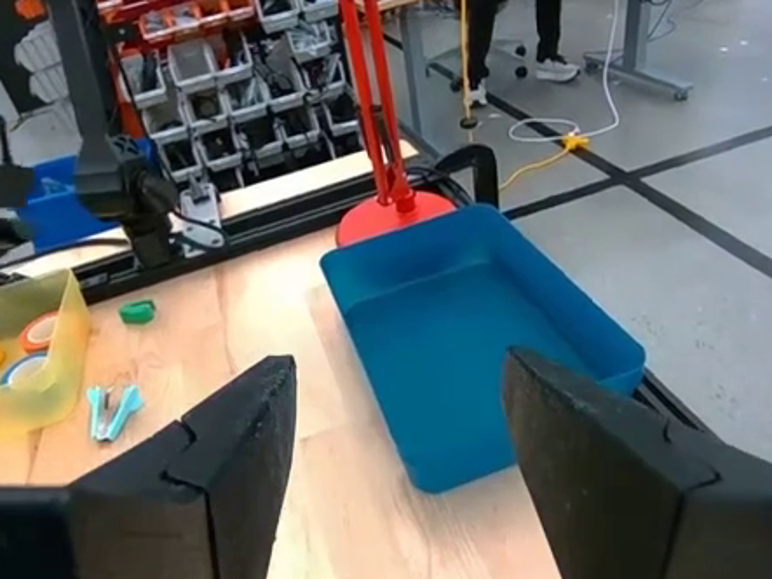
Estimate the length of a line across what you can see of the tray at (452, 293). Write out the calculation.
Physical size ≈ 19.5 cm
Edges: (370, 380), (580, 291)
Size in pixels = √((580 - 370)² + (380 - 291)²) = 228 px
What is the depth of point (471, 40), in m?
2.93
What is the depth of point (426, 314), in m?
0.56
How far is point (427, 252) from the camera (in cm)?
59.3
